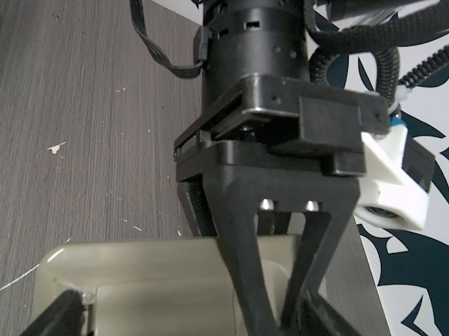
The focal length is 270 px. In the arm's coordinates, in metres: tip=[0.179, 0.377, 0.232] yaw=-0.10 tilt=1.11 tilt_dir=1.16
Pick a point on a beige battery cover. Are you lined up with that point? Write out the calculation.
Beige battery cover: pixel (164, 323)
Going straight down, the gripper lands at: (169, 306)
Error right in the picture ~ 0.000 m
Error up in the picture ~ -0.005 m
Picture right, in the arm's axes = (cos(yaw), sin(yaw)) = (cos(-0.10), sin(-0.10)) = (0.995, -0.100)
Picture up, in the arm's axes = (-sin(yaw), cos(yaw)) = (0.100, 0.995)
Move = error right * picture right + error up * picture up = 0.000 * (0.995, -0.100) + (-0.005) * (0.100, 0.995) = (-0.001, -0.005) m
Goal = tip + move = (0.179, 0.377) + (-0.001, -0.005) = (0.178, 0.372) m
Length of the move = sqrt((-0.001)**2 + (-0.005)**2) = 0.005 m
Lined up (within 0.02 m)? 0.005 < 0.02, so yes
